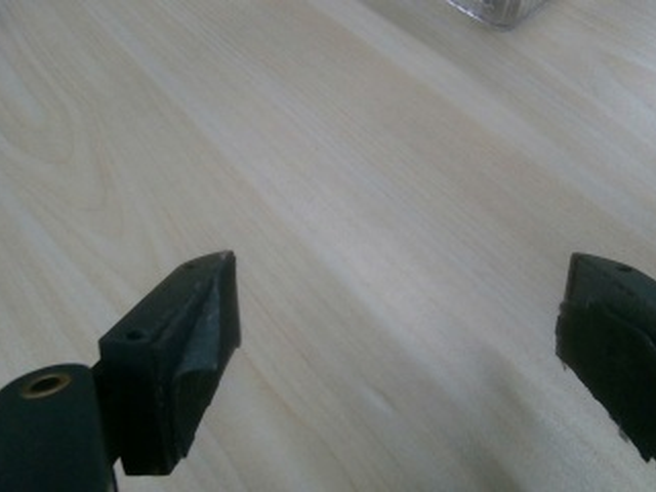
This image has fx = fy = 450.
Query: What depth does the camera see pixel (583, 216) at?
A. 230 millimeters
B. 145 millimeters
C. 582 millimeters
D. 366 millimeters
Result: B
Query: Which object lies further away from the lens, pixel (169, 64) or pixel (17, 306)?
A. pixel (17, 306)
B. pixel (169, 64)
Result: B
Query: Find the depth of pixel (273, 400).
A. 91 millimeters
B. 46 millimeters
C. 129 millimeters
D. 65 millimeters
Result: C
